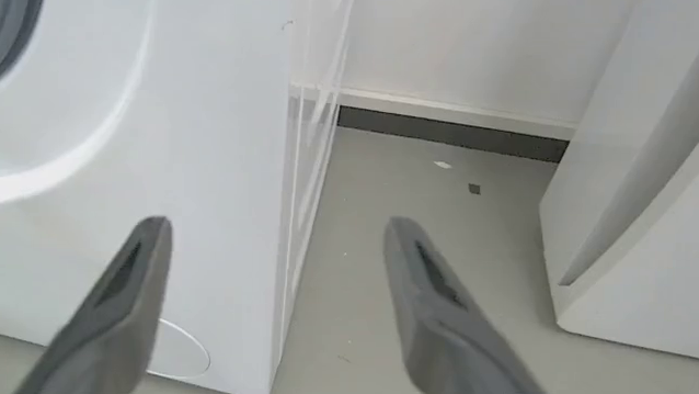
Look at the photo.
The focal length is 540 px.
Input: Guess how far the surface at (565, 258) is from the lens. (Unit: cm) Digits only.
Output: 65.6
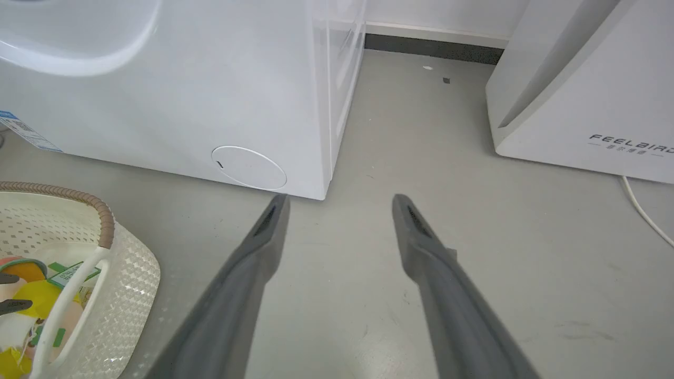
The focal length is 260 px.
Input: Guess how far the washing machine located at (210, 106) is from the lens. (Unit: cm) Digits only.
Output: 29.2
